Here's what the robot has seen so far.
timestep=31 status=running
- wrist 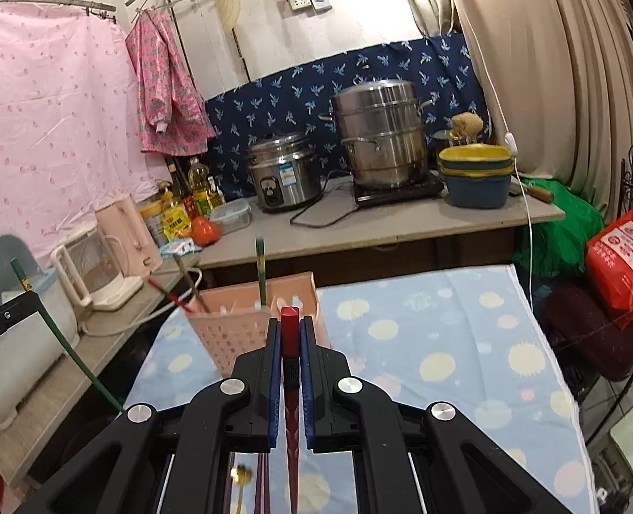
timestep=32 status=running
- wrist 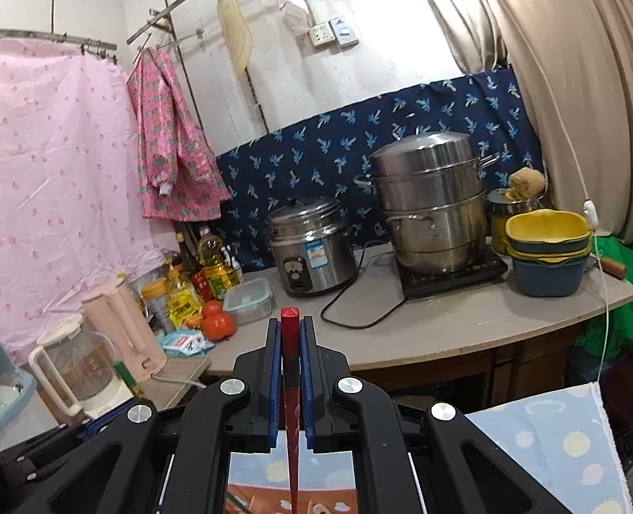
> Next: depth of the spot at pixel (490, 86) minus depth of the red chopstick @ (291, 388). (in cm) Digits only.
65.5
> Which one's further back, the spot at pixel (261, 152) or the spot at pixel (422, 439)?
spot at pixel (261, 152)
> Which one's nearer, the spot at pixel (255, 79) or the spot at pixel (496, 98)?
spot at pixel (496, 98)
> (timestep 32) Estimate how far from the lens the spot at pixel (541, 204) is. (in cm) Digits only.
68.6
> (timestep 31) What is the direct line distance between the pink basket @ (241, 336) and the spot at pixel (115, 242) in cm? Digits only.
58.0
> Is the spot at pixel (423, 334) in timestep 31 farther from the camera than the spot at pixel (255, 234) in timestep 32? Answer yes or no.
no
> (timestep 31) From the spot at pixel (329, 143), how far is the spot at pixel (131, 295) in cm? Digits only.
96.5
